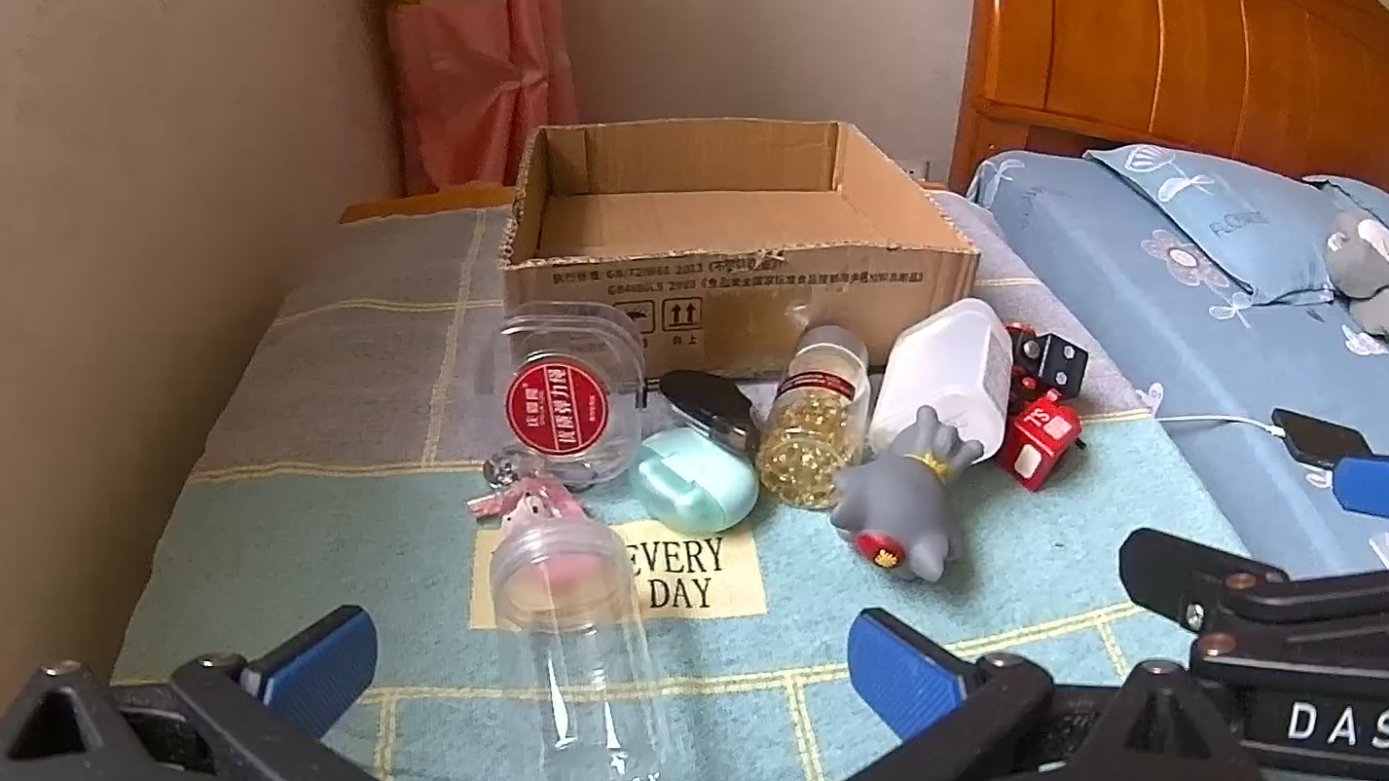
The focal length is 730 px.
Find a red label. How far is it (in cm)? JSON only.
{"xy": [554, 405], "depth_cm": 30.6}
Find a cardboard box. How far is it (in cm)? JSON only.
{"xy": [646, 229], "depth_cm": 49.9}
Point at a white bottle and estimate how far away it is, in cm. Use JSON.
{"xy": [949, 361], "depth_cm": 30.5}
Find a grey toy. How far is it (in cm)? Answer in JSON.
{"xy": [895, 515], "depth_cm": 26.3}
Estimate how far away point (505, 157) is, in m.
0.885
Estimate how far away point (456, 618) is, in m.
0.280
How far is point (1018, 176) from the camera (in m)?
0.930
